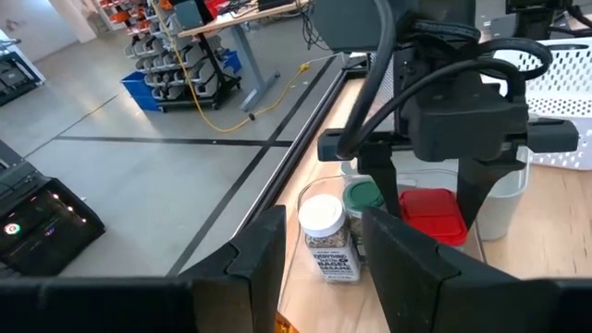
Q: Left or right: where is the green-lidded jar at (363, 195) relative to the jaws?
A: The green-lidded jar at (363, 195)? right.
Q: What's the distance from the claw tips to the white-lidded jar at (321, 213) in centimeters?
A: 18.5 cm, roughly.
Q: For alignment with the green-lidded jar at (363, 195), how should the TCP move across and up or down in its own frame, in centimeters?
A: It's 5.2 cm right and 6.9 cm down in the gripper's frame.
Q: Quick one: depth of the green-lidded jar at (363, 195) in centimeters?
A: 29.3 cm or so.
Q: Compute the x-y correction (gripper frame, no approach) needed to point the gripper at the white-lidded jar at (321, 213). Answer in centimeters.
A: Move 1.2 cm right and 8.5 cm down.
